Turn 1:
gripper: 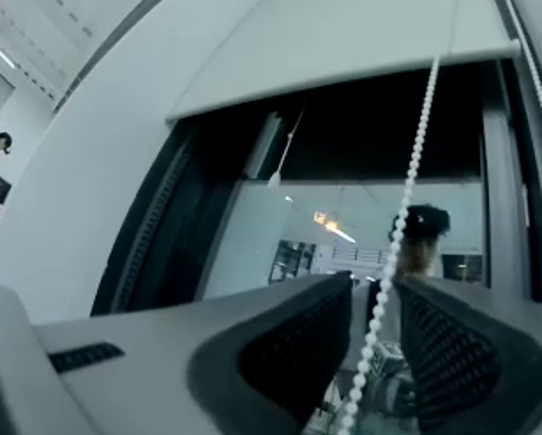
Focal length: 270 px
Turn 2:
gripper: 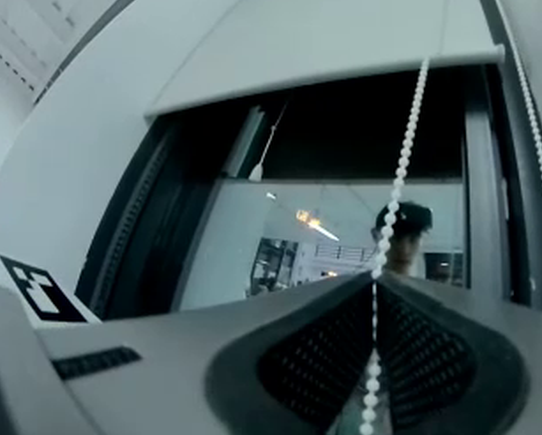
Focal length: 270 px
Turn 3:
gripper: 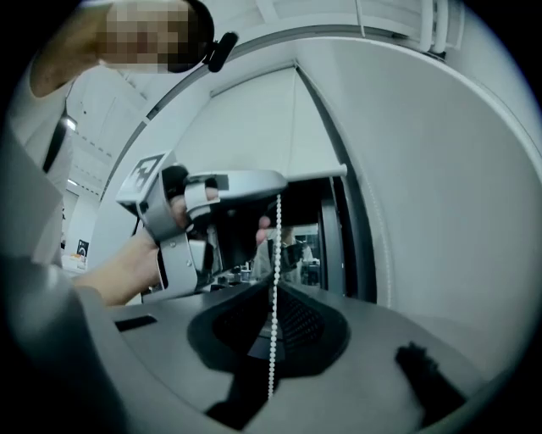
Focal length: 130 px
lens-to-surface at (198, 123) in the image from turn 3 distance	0.607 metres
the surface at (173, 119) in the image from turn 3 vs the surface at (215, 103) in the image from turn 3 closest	The surface at (173, 119) in the image from turn 3
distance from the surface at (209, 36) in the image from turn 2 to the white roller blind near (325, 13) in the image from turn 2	0.424 metres
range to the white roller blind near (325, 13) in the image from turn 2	0.417 metres
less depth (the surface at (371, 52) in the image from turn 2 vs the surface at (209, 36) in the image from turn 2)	The surface at (371, 52) in the image from turn 2
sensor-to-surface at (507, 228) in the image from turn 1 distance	0.189 metres
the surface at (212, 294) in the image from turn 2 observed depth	0.740 metres
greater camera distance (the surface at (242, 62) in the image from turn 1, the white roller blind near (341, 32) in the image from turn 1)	The surface at (242, 62) in the image from turn 1
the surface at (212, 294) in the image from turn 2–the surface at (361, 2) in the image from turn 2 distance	0.754 metres
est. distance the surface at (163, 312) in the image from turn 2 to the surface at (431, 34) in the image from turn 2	0.809 metres
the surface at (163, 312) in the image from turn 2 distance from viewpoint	0.709 metres
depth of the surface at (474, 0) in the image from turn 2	0.228 metres
